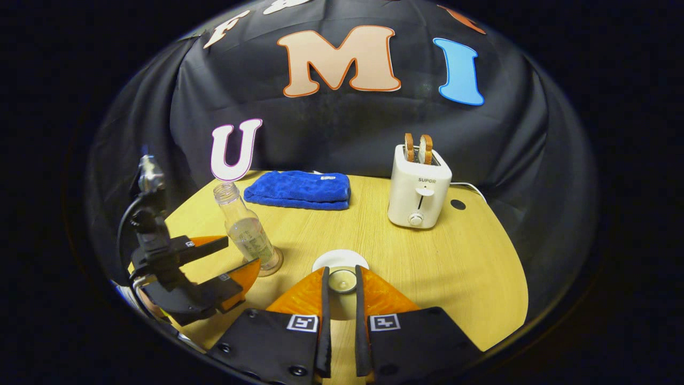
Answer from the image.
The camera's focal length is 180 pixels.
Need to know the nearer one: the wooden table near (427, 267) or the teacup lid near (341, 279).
The closer one is the teacup lid.
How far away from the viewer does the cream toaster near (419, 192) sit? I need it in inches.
Around 12 inches.
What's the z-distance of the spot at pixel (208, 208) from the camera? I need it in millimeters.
Roughly 453 millimeters.
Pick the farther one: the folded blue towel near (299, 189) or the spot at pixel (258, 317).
The folded blue towel near (299, 189) is deeper.
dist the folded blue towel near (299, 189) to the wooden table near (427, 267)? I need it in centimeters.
Close to 42 centimeters.
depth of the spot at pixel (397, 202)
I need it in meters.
Roughly 0.36 meters from the viewpoint.
